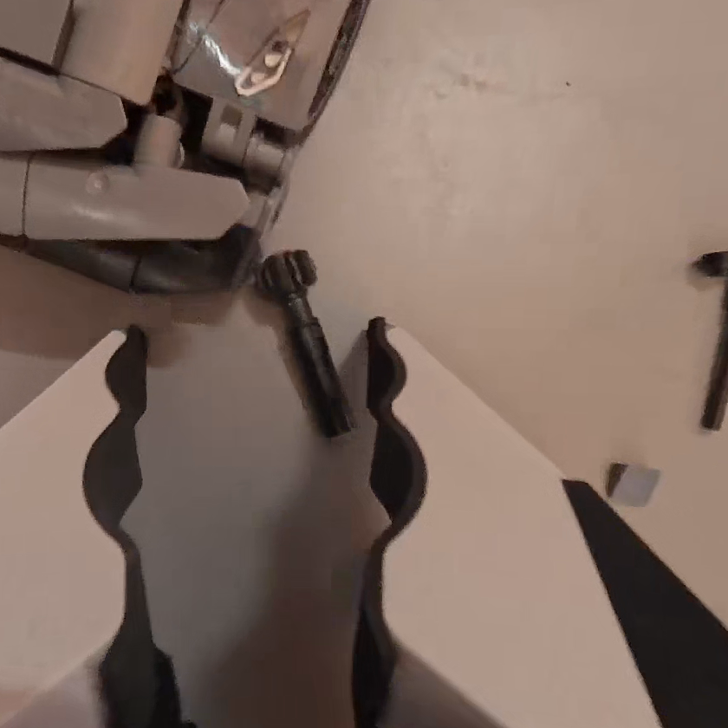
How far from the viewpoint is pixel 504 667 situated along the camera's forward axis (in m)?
0.070

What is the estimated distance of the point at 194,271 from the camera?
0.439 feet

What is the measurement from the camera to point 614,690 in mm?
70

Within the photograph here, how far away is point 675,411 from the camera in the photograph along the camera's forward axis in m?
0.169

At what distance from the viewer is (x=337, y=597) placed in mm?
151

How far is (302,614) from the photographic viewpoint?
0.149m

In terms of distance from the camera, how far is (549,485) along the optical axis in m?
0.096

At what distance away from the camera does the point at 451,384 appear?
115mm
